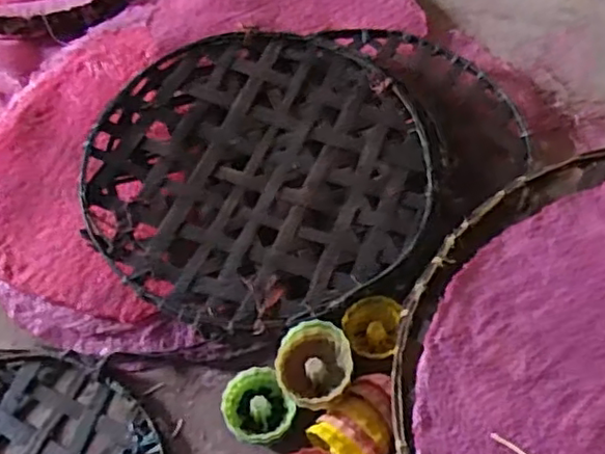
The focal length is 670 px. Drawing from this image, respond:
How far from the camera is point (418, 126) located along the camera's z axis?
733mm

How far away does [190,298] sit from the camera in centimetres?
64.1

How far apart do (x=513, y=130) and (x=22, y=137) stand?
563 millimetres

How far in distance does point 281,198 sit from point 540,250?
31.6cm

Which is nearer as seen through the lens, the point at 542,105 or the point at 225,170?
the point at 225,170

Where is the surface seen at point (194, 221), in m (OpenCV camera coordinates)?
(-0.109, -0.005, 0.679)

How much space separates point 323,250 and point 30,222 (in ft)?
1.041

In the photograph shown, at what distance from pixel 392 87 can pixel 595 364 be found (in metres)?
0.444

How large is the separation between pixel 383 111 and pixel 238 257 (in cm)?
23.5

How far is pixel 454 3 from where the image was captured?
0.935m

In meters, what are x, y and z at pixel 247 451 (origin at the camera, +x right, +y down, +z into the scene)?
(-0.049, 0.200, 0.601)

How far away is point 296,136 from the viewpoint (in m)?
0.740

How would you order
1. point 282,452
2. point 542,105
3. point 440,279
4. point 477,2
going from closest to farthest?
point 440,279, point 282,452, point 542,105, point 477,2

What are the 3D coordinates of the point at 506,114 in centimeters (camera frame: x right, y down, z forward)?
(23.6, -13.0, 77.3)

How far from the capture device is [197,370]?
659 millimetres

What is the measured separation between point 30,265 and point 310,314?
0.298m

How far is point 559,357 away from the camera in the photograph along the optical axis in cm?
39.7

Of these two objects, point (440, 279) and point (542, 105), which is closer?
point (440, 279)

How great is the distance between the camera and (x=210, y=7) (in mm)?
899

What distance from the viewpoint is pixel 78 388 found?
0.657 metres

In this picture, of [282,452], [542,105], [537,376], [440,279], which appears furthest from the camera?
[542,105]

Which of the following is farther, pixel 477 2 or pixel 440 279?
pixel 477 2

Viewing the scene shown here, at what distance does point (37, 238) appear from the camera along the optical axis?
0.689 m
